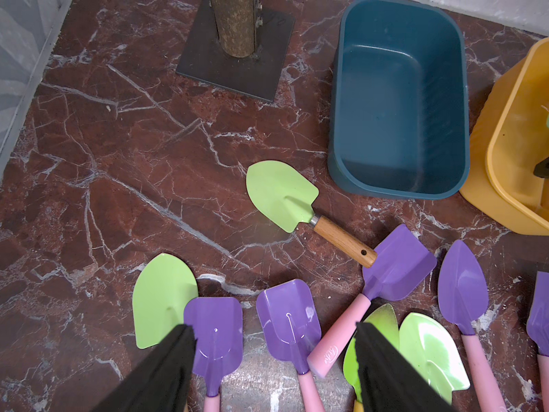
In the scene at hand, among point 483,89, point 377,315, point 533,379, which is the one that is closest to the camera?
point 377,315

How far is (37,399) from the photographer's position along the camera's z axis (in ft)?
0.839

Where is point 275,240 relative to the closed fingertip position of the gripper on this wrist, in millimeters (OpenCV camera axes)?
(2, -7, 211)

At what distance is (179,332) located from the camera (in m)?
0.087

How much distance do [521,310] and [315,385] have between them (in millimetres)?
303

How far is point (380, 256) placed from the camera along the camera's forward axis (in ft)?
0.994

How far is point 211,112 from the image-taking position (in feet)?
1.070

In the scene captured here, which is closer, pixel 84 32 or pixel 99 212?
pixel 99 212

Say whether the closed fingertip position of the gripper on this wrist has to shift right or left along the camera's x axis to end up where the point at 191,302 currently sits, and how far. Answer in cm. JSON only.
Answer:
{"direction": "left", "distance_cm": 9.4}

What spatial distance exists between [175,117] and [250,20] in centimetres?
15.3

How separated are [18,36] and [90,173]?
0.787 feet

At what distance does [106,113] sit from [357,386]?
46.3 centimetres

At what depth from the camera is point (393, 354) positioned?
0.241 ft

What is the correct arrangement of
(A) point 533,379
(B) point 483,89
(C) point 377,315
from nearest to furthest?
(C) point 377,315 → (A) point 533,379 → (B) point 483,89

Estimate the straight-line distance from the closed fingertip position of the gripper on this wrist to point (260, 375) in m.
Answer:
0.234

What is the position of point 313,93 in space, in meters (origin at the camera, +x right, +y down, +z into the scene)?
(0.059, -0.158, 0.344)

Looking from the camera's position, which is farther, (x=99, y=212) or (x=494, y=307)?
(x=494, y=307)

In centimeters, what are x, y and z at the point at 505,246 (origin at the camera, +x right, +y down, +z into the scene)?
(33.2, 5.4, 33.3)

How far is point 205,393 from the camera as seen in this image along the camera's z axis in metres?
0.273

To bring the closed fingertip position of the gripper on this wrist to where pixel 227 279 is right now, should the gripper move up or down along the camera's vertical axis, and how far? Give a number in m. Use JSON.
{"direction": "down", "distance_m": 0.038}

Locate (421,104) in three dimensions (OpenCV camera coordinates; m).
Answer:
(0.222, -0.144, 0.349)

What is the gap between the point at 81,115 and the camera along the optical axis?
12.18 inches

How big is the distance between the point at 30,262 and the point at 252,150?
301mm

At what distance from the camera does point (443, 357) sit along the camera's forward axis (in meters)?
0.294

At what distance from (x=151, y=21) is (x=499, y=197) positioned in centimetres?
52.2

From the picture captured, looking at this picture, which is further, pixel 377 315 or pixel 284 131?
pixel 284 131

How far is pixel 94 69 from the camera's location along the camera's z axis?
321mm
